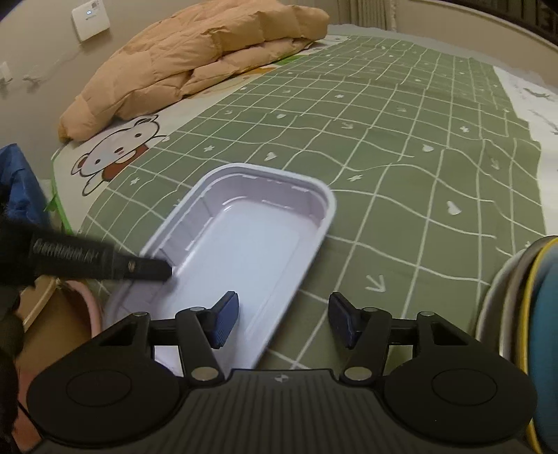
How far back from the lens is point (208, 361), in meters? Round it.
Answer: 0.06
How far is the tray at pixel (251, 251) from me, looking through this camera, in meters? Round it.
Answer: 0.18
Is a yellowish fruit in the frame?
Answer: no
